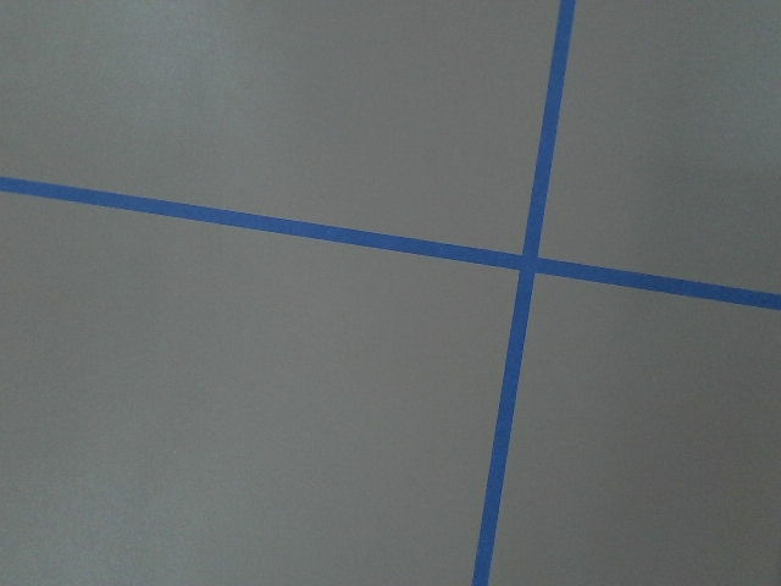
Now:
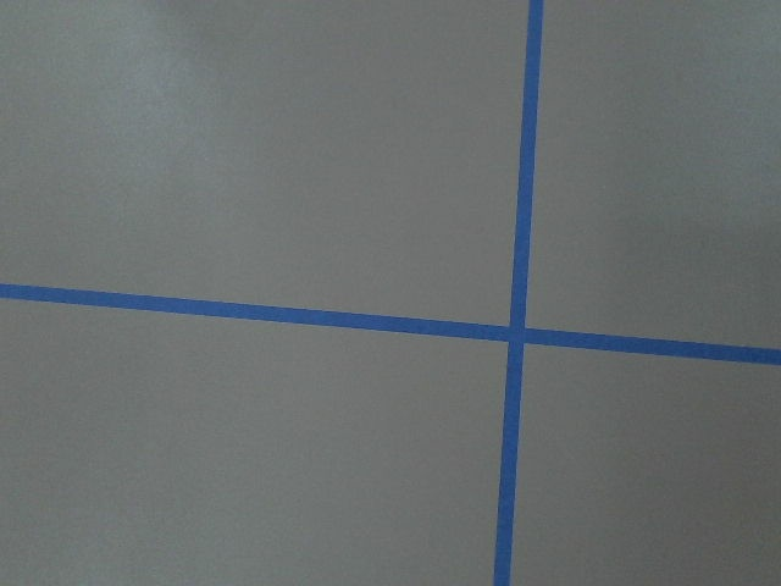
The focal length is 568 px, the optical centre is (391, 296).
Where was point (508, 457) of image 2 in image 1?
[510, 382]
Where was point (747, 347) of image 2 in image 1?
[758, 291]
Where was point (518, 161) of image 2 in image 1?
[546, 87]
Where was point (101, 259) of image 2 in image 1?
[117, 160]
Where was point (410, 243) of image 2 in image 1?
[429, 164]
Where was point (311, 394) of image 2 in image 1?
[320, 309]
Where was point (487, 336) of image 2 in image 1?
[499, 263]
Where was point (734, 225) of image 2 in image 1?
[759, 168]
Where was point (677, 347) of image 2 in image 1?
[689, 287]
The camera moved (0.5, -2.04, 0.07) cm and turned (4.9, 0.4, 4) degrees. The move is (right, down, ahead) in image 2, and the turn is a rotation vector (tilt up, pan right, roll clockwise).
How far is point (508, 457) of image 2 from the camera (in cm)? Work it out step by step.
Match in image 1: (510, 382)
Lens distortion: small
Without the rotation = (510, 382) rotated by (-4.9, -0.4, -4) degrees = (515, 424)
Shift in y = 424 - 457 = -33 px
Pixels from centre = 424 - 296 = 128 px
Depth = (focal length × move down - pixels from centre × move ahead) / shift = (568 × (-2.04) - 128 × 0.07) / (-33) = (-1158.72 - 8.96) / (-33) = -1167.68 / (-33) = 35.4 cm
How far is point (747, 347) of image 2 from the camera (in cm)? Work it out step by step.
Match in image 1: (758, 291)
Lens distortion: small
Without the rotation = (758, 291) rotated by (-4.9, -0.4, -4) degrees = (753, 314)
Shift in y = 314 - 347 = -33 px
Pixels from centre = 314 - 296 = 18 px
Depth = (focal length × move down - pixels from centre × move ahead) / shift = (568 × (-2.04) - 18 × 0.07) / (-33) = (-1158.72 - 1.26) / (-33) = -1159.98 / (-33) = 35.2 cm
